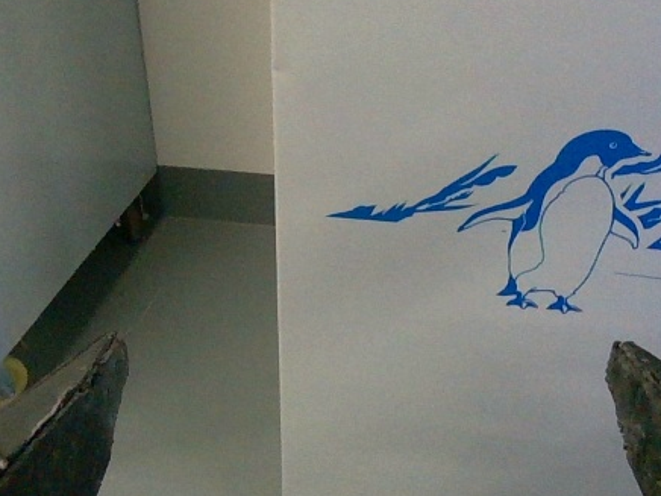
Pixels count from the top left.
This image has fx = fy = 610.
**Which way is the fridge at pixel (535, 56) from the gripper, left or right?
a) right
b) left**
a

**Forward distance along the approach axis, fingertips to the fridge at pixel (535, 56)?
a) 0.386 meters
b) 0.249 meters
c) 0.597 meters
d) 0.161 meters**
b

